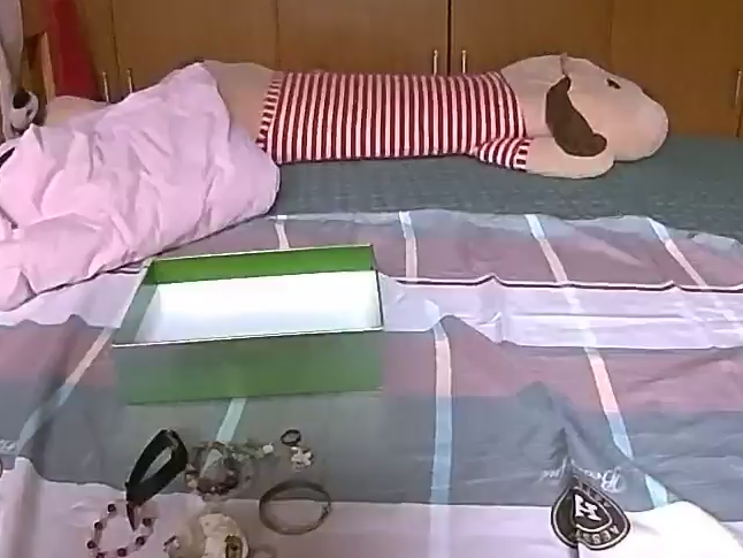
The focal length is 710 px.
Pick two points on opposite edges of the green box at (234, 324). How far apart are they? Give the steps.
Physical span ≈ 30.5 cm
Endpoints: (117, 332), (382, 316)
Span in pixels = √((382 − 117)² + (332 − 316)²) = 265 px
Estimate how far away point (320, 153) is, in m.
1.33
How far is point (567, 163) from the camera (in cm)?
124.6
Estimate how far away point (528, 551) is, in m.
0.54
